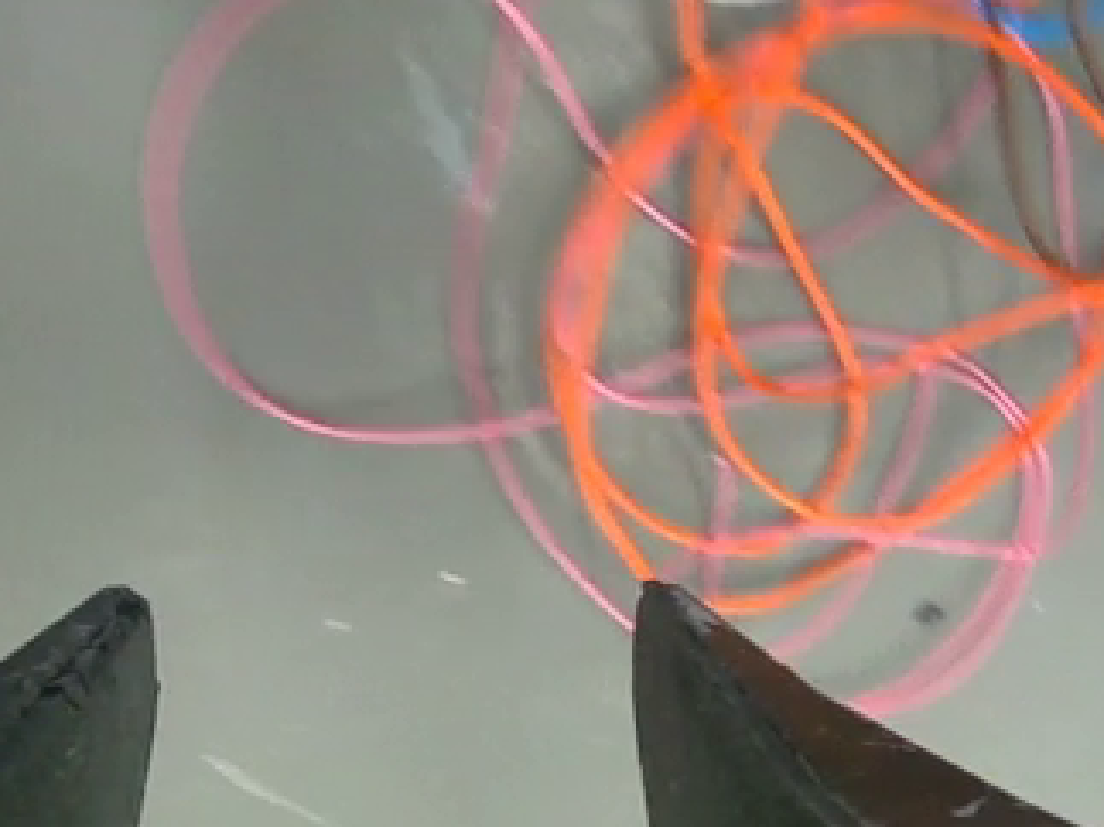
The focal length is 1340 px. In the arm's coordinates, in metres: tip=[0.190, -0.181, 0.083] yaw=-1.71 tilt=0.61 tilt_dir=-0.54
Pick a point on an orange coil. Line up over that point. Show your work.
Orange coil: at (791, 52)
Going straight down, the gripper lands at: (279, 436)
Gap right in the picture ≈ 0.084 m
Gap up in the picture ≈ 0.058 m
Picture right, in the arm's axes = (cos(yaw), sin(yaw)) = (cos(-1.71), sin(-1.71)) = (-0.139, -0.990)
Picture up, in the arm's axes = (-sin(yaw), cos(yaw)) = (0.990, -0.139)
Move = gap right × picture right + gap up × picture up = 0.084 × (-0.139, -0.990) + 0.058 × (0.990, -0.139) = (0.046, -0.091) m
Goal = tip + move = (0.190, -0.181) + (0.046, -0.091) = (0.236, -0.272) m
Distance to move = √(0.046² + (-0.091)²) = 0.102 m
Lined up before moving (within 0.02 m)? 0.102 ≥ 0.02, so no
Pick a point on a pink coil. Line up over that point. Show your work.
Pink coil: at (158, 199)
Going straight down, the gripper lands at: (279, 436)
Gap right in the picture ≈ -0.018 m
Gap up in the picture ≈ 0.039 m
Picture right, in the arm's axes = (cos(yaw), sin(yaw)) = (cos(-1.71), sin(-1.71)) = (-0.139, -0.990)
Picture up, in the arm's axes = (-sin(yaw), cos(yaw)) = (0.990, -0.139)
Move = gap right × picture right + gap up × picture up = -0.018 × (-0.139, -0.990) + 0.039 × (0.990, -0.139) = (0.041, 0.012) m
Goal = tip + move = (0.190, -0.181) + (0.041, 0.012) = (0.231, -0.169) m
Distance to move = √(0.041² + 0.012²) = 0.043 m
Lined up before moving (within 0.02 m)? 0.043 ≥ 0.02, so no
